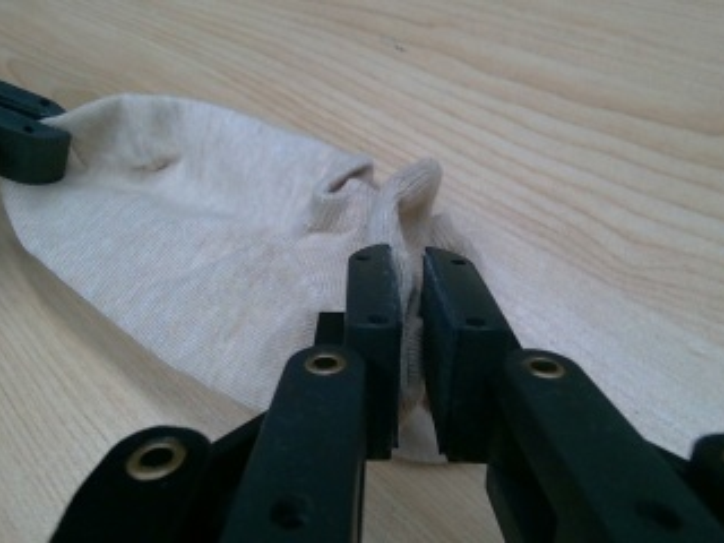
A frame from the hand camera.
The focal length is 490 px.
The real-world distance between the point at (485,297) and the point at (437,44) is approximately 16.8 centimeters.
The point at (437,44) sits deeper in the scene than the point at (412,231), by 8.8 centimeters.
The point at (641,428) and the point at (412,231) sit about 7.2 centimeters from each other.
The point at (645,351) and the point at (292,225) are 10.1 centimeters apart.
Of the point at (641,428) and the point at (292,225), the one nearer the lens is the point at (641,428).
